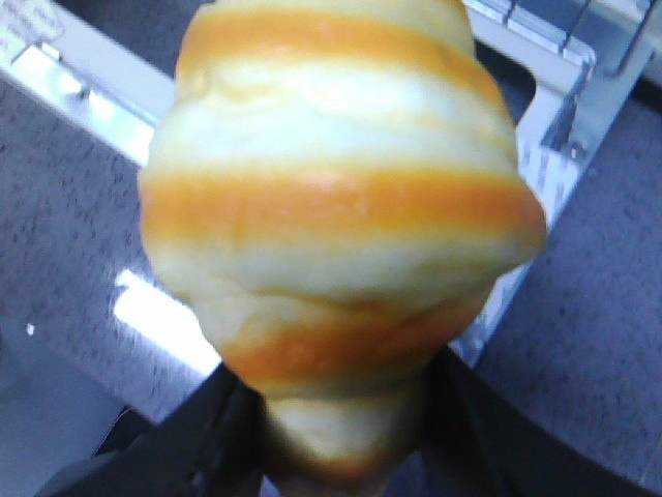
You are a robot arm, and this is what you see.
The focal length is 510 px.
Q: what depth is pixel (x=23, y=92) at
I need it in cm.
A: 26.9 cm
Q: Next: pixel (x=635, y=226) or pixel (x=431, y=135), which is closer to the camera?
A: pixel (x=431, y=135)
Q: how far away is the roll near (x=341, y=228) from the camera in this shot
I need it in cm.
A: 7.9 cm
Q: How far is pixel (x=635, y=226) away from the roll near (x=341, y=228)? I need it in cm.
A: 22.4 cm
